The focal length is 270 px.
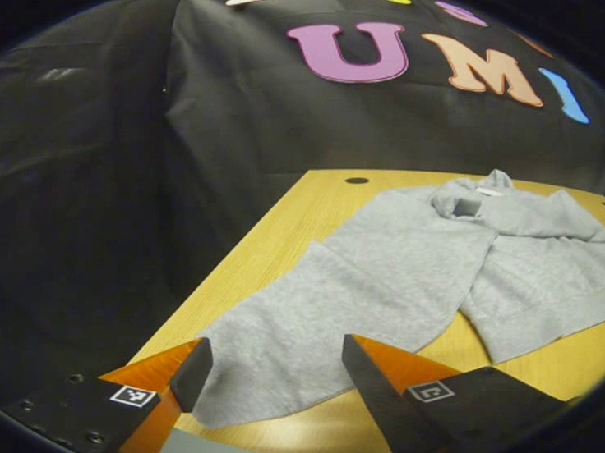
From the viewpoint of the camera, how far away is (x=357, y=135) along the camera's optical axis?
69.2 cm

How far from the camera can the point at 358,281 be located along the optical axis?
23.2cm

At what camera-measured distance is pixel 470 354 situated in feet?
0.492

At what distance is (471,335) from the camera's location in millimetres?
167

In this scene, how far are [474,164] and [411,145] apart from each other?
206mm

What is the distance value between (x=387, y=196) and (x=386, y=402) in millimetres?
366

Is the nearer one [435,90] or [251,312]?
[251,312]

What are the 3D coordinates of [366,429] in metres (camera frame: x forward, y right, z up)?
(0.108, 0.043, -0.136)

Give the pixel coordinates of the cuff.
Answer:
(571,322)

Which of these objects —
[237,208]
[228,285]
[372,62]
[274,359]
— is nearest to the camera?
[274,359]

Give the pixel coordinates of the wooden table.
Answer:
[292, 223]

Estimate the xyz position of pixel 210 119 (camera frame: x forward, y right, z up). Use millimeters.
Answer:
(692, -263, 371)

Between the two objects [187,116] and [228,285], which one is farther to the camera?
[187,116]

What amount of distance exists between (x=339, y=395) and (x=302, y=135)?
713 millimetres

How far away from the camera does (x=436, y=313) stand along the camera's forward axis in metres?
0.192

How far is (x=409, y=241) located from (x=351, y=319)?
138 millimetres

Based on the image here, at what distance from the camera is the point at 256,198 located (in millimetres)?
824

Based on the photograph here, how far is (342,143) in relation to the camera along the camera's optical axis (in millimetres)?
712

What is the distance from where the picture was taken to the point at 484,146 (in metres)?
0.592

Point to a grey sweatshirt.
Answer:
(514,272)
